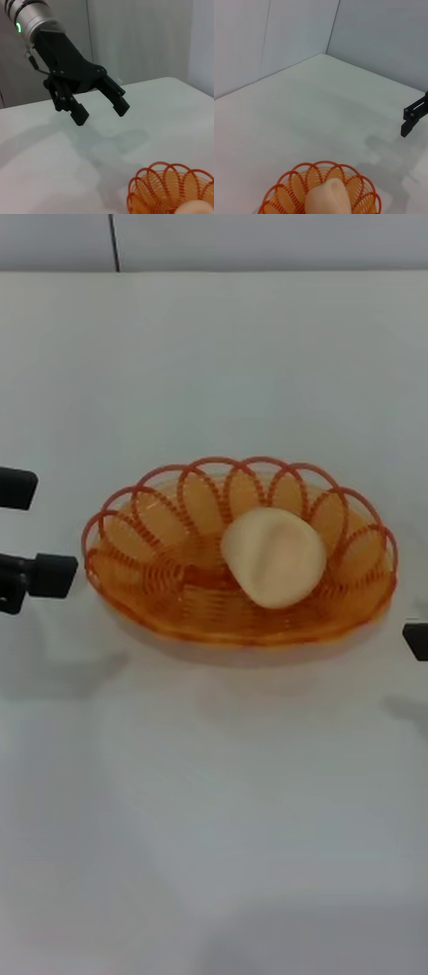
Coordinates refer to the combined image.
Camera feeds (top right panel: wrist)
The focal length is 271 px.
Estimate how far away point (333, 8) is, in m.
0.861
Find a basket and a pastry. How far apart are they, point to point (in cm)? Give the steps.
Basket: at (285, 192), depth: about 33.2 cm
Pastry: at (327, 198), depth: about 30.2 cm
Gap across the image: about 5.2 cm
Depth gap = 33.2 - 30.2 = 3.0 cm
Total distance = sqrt(gap across the image^2 + depth gap^2) = sqrt(5.2^2 + 3.0^2) = 6.0 cm
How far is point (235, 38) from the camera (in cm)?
51.1
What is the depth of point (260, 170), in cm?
40.7
